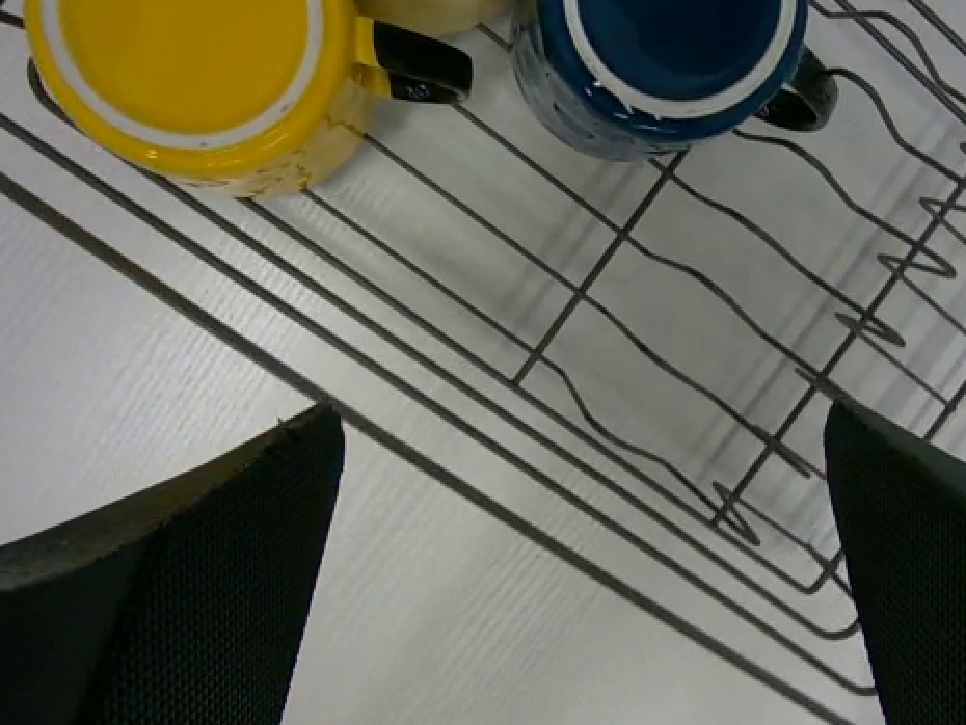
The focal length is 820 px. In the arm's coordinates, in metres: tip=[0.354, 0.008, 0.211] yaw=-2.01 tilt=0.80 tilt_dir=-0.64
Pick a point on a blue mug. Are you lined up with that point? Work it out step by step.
Blue mug: at (663, 3)
Where the gripper would land if it went straight down: (488, 313)
Error right in the picture ≈ 0.044 m
Error up in the picture ≈ 0.100 m
Picture right, in the arm's axes = (cos(yaw), sin(yaw)) = (cos(-2.01), sin(-2.01)) = (-0.425, -0.905)
Picture up, in the arm's axes = (-sin(yaw), cos(yaw)) = (0.905, -0.425)
Move = error right × picture right + error up × picture up = 0.044 × (-0.425, -0.905) + 0.100 × (0.905, -0.425) = (0.072, -0.082) m
Target = tip + move = (0.354, 0.008) + (0.072, -0.082) = (0.426, -0.074) m
Length of the move = √(0.072² + (-0.082)²) = 0.109 m
Lined up (within 0.02 m)? 0.109 ≥ 0.02, so no
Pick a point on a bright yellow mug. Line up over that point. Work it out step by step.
Bright yellow mug: at (202, 38)
Where the gripper would land if it went straight down: (488, 313)
Error right in the picture ≈ -0.082 m
Error up in the picture ≈ 0.086 m
Picture right, in the arm's axes = (cos(yaw), sin(yaw)) = (cos(-2.01), sin(-2.01)) = (-0.425, -0.905)
Picture up, in the arm's axes = (-sin(yaw), cos(yaw)) = (0.905, -0.425)
Move = error right × picture right + error up × picture up = -0.082 × (-0.425, -0.905) + 0.086 × (0.905, -0.425) = (0.113, 0.038) m
Target = tip + move = (0.354, 0.008) + (0.113, 0.038) = (0.467, 0.046) m
Length of the move = √(0.113² + 0.038²) = 0.119 m
Lined up before moving (within 0.02 m)? 0.119 ≥ 0.02, so no
